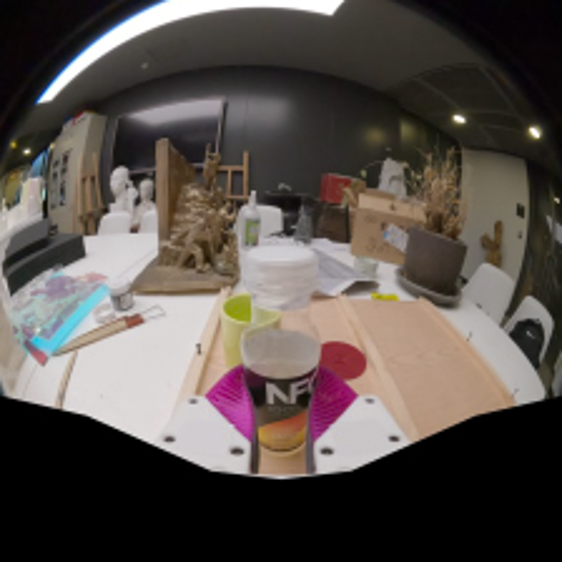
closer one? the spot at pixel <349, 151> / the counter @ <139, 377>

the counter @ <139, 377>

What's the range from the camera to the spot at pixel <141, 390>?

around 0.7ft

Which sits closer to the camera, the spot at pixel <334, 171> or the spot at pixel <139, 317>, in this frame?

the spot at pixel <139, 317>

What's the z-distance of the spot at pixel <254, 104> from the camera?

around 6.1ft

